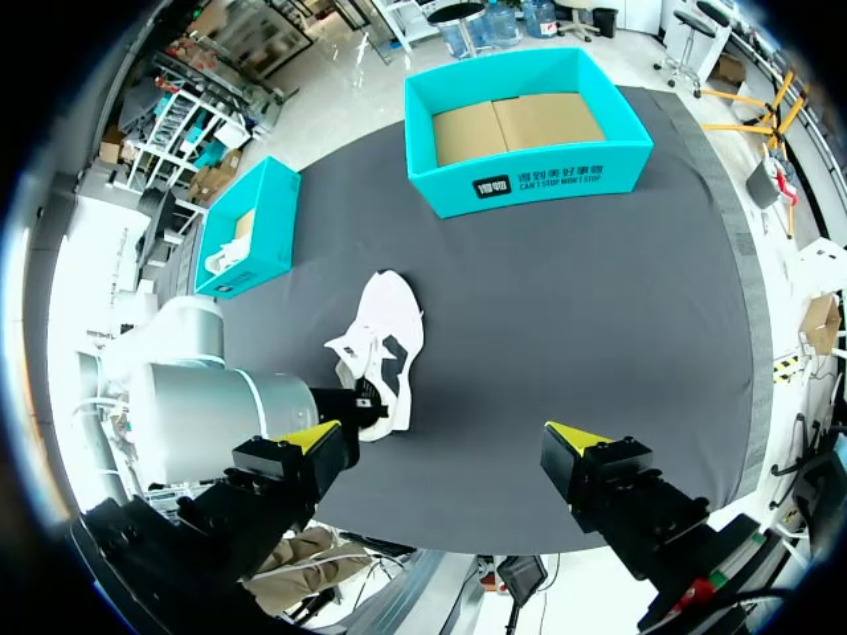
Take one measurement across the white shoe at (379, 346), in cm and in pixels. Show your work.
Actual span ≈ 23.4 cm
Edges: (361, 297), (408, 424)
Span in pixels = √((408 - 361)² + (424 - 297)²) = 135 px
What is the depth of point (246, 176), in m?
0.56
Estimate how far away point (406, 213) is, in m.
0.51
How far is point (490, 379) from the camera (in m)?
0.44
